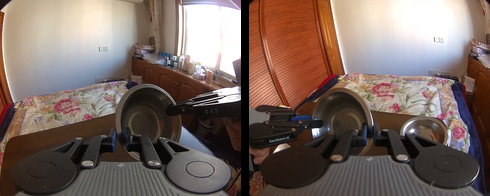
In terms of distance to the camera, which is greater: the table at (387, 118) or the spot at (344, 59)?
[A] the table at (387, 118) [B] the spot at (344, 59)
[B] the spot at (344, 59)
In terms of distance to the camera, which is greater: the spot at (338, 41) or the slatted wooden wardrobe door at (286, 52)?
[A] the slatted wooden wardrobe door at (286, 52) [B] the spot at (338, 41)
[B] the spot at (338, 41)
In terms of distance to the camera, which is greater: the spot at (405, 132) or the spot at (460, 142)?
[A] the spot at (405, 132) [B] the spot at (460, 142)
[B] the spot at (460, 142)
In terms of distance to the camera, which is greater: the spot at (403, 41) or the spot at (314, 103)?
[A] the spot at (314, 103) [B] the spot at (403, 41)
[B] the spot at (403, 41)
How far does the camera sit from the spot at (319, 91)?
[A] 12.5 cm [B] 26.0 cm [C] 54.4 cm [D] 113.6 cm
[D] 113.6 cm
